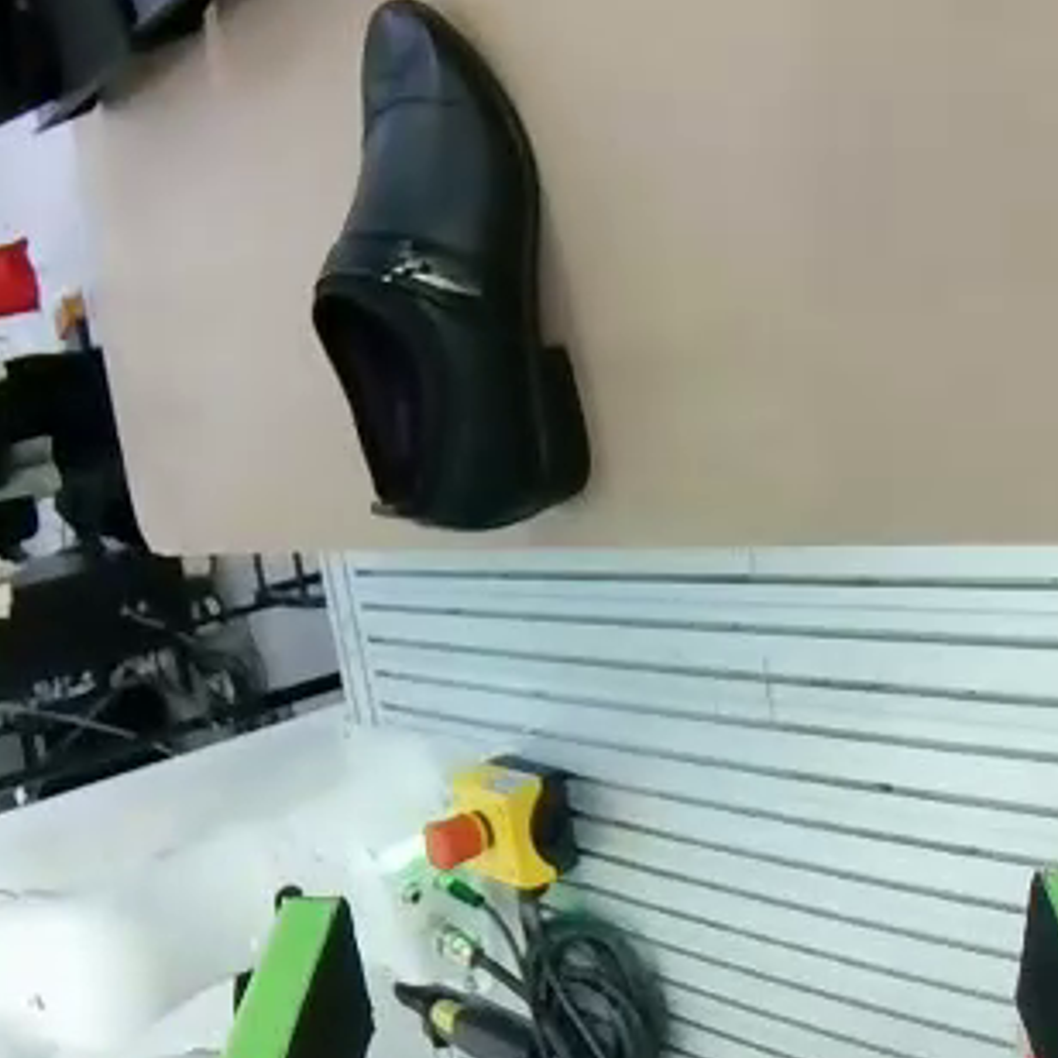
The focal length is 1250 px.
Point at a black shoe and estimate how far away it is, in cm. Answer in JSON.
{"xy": [462, 396], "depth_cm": 54.5}
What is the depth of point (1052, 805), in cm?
61.2
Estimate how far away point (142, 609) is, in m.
3.27
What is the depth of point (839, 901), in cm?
74.0
